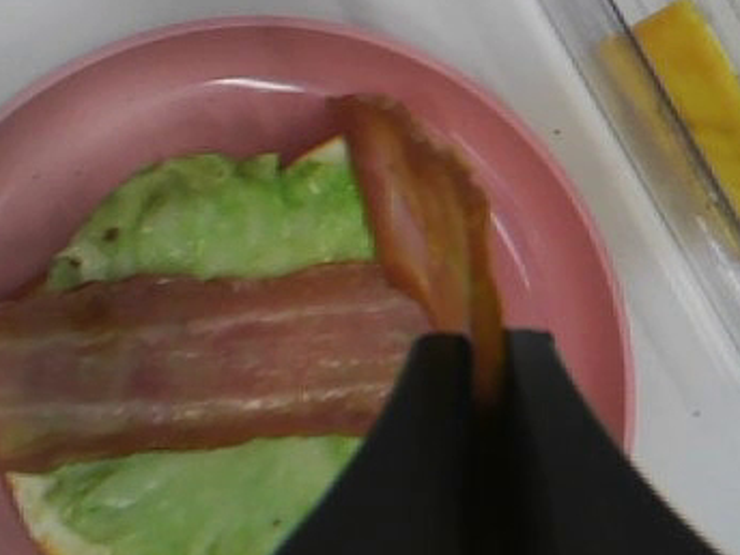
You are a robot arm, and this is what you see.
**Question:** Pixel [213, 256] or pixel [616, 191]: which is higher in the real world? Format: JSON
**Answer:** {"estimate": "pixel [213, 256]"}

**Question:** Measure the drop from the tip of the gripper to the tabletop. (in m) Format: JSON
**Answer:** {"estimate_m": 0.207}

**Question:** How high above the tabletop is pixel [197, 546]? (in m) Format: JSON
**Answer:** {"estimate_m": 0.032}

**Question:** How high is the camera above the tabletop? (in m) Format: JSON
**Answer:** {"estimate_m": 0.326}

